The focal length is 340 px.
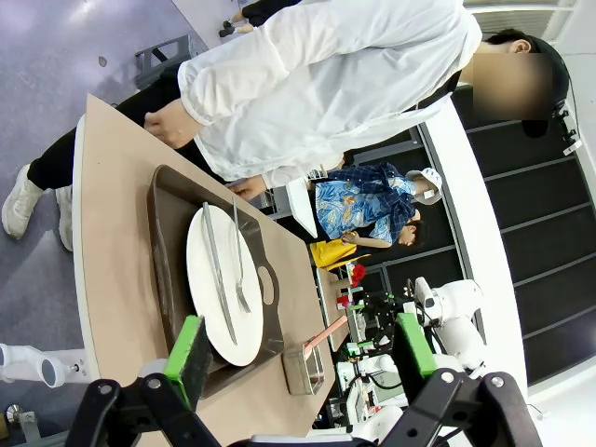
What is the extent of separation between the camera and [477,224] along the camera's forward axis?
4140 millimetres

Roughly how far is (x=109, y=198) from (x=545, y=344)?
523.5 cm

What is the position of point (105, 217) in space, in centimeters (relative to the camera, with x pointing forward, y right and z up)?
(31.1, -19.7, 1.1)

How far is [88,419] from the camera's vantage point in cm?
7.1

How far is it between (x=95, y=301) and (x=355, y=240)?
1.931 m

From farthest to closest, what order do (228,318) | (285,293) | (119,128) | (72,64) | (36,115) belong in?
(72,64)
(36,115)
(285,293)
(228,318)
(119,128)

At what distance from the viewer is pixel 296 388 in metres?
0.699

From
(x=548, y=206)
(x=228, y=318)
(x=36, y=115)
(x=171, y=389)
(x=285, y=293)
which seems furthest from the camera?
(x=548, y=206)

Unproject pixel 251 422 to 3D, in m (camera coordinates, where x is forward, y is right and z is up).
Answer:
(0.490, -0.074, -0.317)

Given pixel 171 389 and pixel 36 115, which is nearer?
pixel 171 389

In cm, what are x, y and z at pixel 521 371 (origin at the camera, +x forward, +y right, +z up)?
(367.5, 311.9, -197.8)

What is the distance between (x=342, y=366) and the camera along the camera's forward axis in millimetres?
2204

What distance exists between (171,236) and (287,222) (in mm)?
1383

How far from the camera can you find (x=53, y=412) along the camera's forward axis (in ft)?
2.711

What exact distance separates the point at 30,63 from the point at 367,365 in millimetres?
2604

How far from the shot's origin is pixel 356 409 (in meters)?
2.274

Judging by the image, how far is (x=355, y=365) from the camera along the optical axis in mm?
2245

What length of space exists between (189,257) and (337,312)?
7.557 ft

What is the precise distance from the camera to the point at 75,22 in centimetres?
131.0

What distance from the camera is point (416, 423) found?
0.079 m

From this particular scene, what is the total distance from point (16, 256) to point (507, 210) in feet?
16.311

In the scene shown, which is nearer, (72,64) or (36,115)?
(36,115)

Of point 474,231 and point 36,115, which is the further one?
point 474,231
